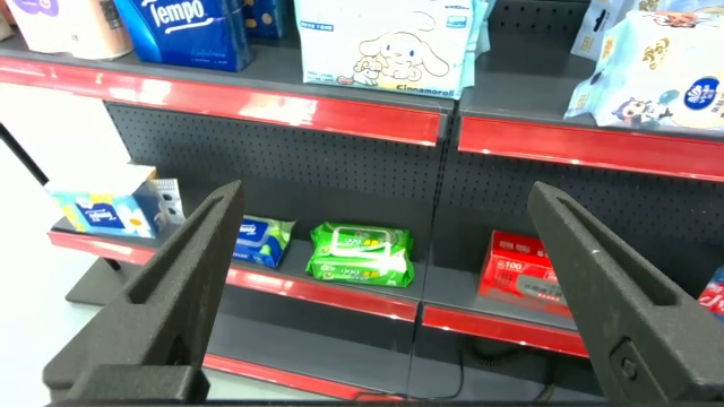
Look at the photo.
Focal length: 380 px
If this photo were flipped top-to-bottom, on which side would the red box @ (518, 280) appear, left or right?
Right.
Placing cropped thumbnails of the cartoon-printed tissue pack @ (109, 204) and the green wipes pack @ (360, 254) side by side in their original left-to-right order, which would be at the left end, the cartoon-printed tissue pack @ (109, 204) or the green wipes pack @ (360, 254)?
The cartoon-printed tissue pack.
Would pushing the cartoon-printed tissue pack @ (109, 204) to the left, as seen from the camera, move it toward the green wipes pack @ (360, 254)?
No.
